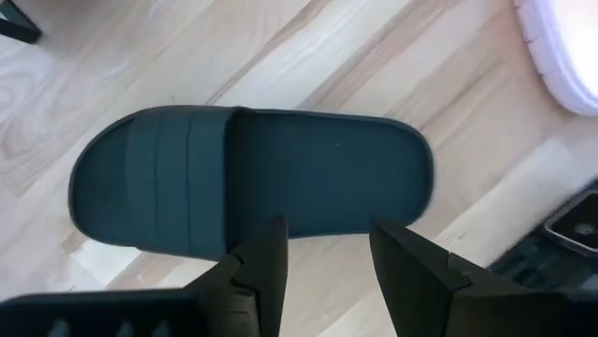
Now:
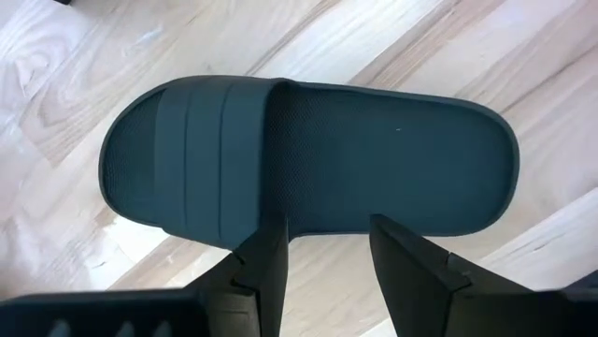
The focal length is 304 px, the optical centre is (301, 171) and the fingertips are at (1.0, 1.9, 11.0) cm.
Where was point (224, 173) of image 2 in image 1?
[192, 190]
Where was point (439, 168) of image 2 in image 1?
[373, 175]
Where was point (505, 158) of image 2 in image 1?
[422, 164]
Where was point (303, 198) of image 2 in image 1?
[263, 208]
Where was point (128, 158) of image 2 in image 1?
[98, 183]
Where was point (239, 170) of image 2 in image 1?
[205, 187]
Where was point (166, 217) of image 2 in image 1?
[138, 234]
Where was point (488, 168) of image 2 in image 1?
[410, 173]
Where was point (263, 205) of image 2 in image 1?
[228, 217]
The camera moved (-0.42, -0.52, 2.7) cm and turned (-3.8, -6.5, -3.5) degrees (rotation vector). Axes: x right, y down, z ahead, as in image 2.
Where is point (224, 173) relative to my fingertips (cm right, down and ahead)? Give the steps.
Same point in image 1: (192, 190)
Lens distortion: small
Without the rotation = (192, 190) rotated by (3.8, 6.5, 3.5) degrees = (229, 164)
Shift in y = 164 - 173 = -9 px, too small to triangulate
Depth: about 14.5 cm
Right of the camera = (x - centre x) * depth / focal length = (224 - 301) * 14.5 / 304 = -3.7 cm
Down from the camera = (y - centre y) * depth / focal length = (173 - 171) * 14.5 / 304 = 0.1 cm
Offset = (right, down, depth) - fingertips = (-3.7, 0.1, 14.5) - (1.0, 1.9, 11.0) = (-4.7, -1.8, 3.5) cm
Would the fingertips close on that exact spot? no
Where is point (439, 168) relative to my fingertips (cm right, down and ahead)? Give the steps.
Same point in image 1: (373, 175)
Lens distortion: small
Without the rotation = (373, 175) rotated by (3.8, 6.5, 3.5) degrees = (411, 160)
Shift in x = 411 - 439 = -28 px
Pixels from centre = 411 - 301 = 110 px
Depth = (focal length * move right - pixels from centre * move ahead) / shift = (304 * (-0.42) - 110 * 2.7) / (-28) = (-127.68 - 297) / (-28) = -424.68 / (-28) = 15.2 cm
Right of the camera = (x - centre x) * depth / focal length = (439 - 301) * 15.2 / 304 = 6.9 cm
Down from the camera = (y - centre y) * depth / focal length = (168 - 171) * 15.2 / 304 = -0.1 cm
Offset = (right, down, depth) - fingertips = (6.9, -0.1, 15.2) - (1.0, 1.9, 11.0) = (5.9, -2.0, 4.2) cm
Would the fingertips close on that exact spot? no
